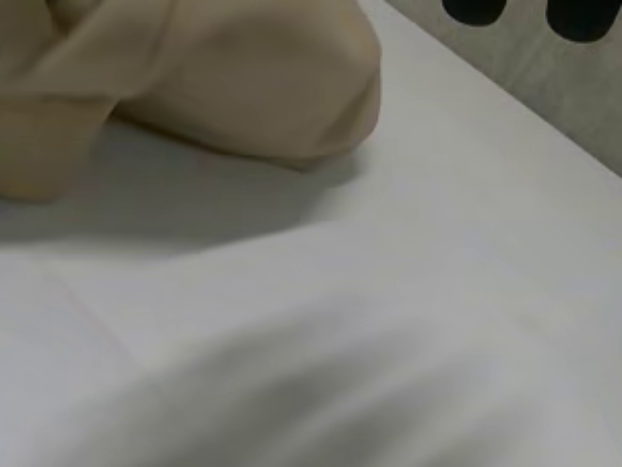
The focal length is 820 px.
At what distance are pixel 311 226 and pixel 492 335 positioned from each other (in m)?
0.091

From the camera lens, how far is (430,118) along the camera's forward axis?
54.6 cm

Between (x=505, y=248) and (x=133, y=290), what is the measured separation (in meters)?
0.225

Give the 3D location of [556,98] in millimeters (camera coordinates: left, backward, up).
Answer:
(-210, -705, 115)

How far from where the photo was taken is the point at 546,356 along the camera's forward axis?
13.91 inches

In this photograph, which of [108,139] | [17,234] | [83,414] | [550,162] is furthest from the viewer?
[550,162]

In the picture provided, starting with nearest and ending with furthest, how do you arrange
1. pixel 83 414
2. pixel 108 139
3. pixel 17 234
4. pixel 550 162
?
pixel 83 414, pixel 17 234, pixel 108 139, pixel 550 162

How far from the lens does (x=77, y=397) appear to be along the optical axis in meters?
0.221

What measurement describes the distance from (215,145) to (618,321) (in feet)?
0.744

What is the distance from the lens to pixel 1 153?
0.852ft

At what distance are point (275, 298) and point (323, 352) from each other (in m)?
0.028

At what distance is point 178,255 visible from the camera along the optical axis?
11.56 inches

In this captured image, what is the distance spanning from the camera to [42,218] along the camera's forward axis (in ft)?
0.907

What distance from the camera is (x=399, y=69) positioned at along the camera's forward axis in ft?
2.006

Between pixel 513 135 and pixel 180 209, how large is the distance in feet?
1.191

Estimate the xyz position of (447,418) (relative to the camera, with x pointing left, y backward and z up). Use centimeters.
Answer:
(-4.9, -28.5, -6.6)

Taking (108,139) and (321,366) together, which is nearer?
(321,366)

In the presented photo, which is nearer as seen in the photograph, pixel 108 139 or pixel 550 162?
pixel 108 139

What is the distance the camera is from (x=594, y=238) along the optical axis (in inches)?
20.14

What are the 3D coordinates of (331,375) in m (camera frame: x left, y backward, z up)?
(-0.007, -0.276, -0.049)

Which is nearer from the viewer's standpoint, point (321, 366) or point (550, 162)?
point (321, 366)

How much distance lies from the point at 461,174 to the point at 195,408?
0.291 metres

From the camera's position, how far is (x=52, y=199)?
0.935 feet
